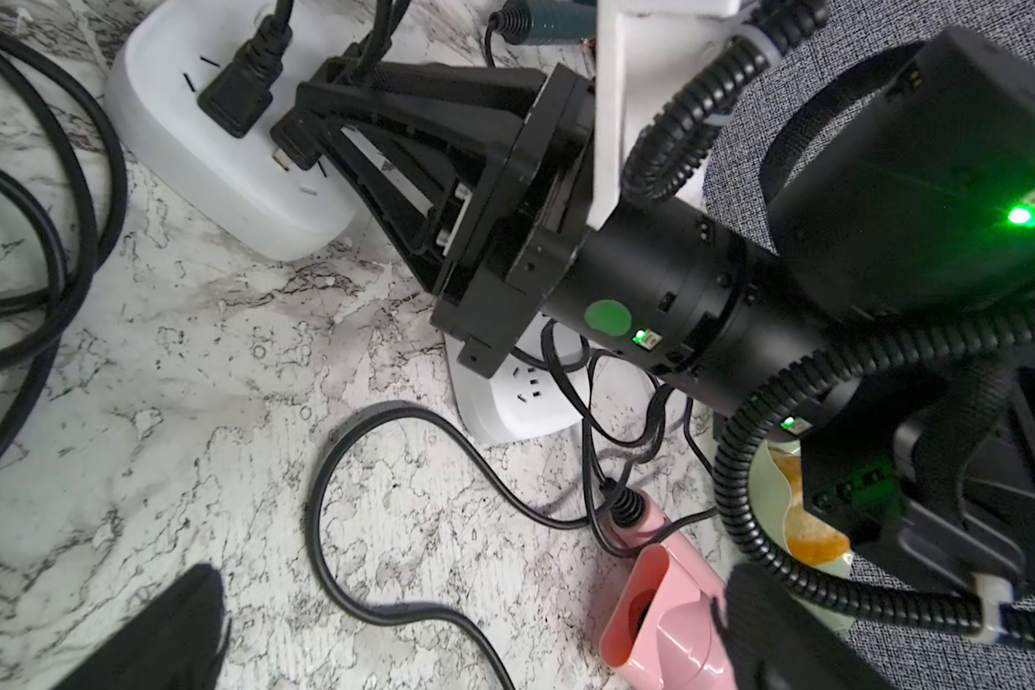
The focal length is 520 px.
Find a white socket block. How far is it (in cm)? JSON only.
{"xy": [285, 208], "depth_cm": 19.5}
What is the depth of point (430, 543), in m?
0.24
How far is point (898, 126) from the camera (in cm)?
11.6
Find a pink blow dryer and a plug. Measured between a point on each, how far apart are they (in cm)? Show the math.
Pink blow dryer: pixel (658, 644), depth: about 29.2 cm
Plug: pixel (233, 98), depth: about 18.2 cm
Offset in the image plane: about 31.1 cm
Depth offset = 29.2 - 18.2 = 11.0 cm
Total distance = sqrt(offset in the image plane^2 + depth offset^2) = sqrt(31.1^2 + 11.0^2) = 33.0 cm
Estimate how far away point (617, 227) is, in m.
0.16
